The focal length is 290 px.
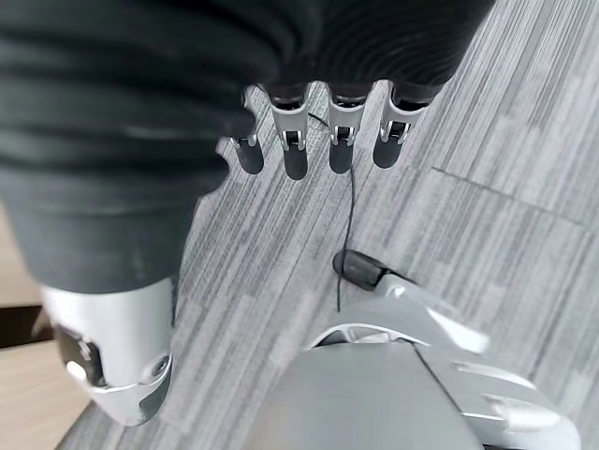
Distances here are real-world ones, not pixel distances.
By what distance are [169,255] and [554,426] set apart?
21.8 centimetres

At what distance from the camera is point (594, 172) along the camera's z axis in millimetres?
567

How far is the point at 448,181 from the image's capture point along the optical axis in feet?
1.99

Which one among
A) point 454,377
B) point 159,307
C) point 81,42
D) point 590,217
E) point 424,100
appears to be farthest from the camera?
point 590,217

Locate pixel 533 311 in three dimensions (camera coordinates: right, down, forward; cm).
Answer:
(47.0, 13.8, 55.6)

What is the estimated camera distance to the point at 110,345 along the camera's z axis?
3.15 inches

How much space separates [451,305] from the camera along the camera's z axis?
579 mm

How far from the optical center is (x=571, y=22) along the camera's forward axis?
23.92 inches

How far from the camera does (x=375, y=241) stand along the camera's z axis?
0.61 metres

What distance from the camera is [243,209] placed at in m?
0.66

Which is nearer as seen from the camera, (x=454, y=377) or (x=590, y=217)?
(x=454, y=377)

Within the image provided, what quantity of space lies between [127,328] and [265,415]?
10.1cm

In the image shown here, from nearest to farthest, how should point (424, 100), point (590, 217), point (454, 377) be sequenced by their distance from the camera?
1. point (424, 100)
2. point (454, 377)
3. point (590, 217)

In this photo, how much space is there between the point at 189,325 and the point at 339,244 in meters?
0.37

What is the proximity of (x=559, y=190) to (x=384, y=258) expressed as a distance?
1.175ft

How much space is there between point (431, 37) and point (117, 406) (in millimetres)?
150

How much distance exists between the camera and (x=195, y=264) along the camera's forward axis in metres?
0.67

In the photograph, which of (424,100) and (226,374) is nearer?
(424,100)

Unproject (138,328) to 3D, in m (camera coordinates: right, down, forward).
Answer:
(-0.039, 0.024, 0.078)

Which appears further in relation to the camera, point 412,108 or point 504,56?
point 504,56

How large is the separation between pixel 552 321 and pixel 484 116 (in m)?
0.42

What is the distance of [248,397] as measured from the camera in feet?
2.02

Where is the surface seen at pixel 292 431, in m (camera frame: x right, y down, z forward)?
(0.003, 0.077, 0.119)
